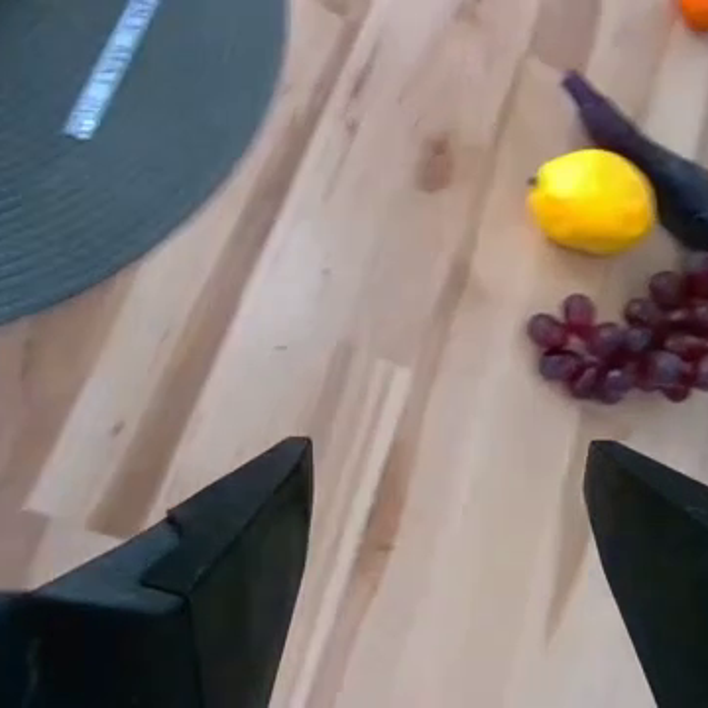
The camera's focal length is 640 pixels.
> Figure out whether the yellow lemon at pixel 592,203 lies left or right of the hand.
right
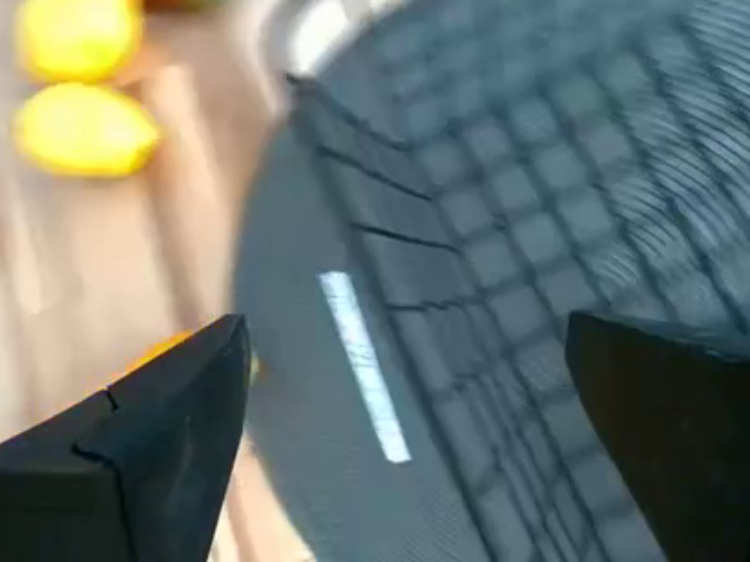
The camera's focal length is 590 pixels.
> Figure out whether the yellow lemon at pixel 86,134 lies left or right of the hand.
left
